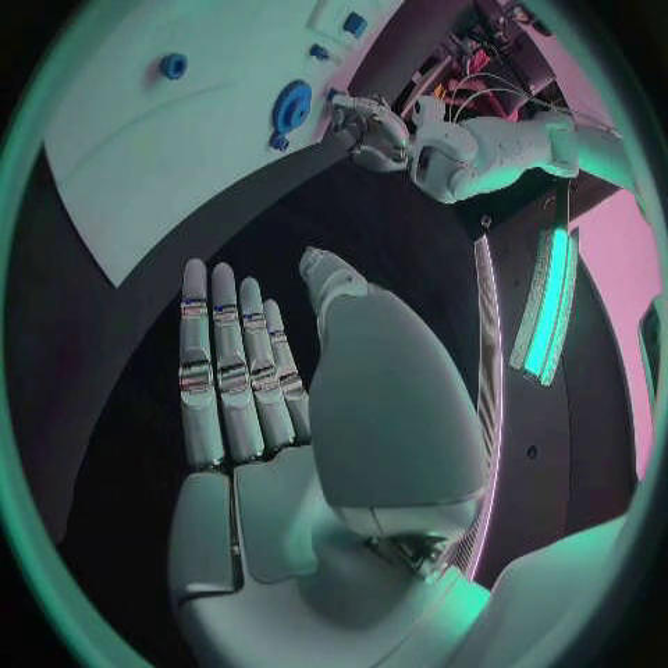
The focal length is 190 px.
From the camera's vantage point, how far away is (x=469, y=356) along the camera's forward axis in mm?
1246

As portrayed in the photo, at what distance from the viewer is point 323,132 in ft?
0.966

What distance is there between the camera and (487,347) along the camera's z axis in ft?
4.409

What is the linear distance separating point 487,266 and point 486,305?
1.646 ft

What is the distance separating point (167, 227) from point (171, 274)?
8.1cm

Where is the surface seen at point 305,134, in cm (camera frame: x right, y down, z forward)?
(-3.9, -27.0, 25.1)

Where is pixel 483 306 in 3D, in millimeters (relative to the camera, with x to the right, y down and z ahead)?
(1575, -216, 1530)

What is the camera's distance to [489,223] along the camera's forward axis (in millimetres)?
1769

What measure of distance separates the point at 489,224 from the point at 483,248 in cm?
30.5

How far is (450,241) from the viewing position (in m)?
1.509

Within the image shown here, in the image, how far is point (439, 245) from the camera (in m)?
1.349

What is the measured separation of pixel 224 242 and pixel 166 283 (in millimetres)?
125

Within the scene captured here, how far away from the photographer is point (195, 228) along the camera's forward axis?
201 mm

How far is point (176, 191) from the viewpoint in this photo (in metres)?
0.125

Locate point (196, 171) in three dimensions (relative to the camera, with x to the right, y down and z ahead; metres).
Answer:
(-0.130, -0.128, 0.134)

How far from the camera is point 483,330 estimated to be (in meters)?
1.431
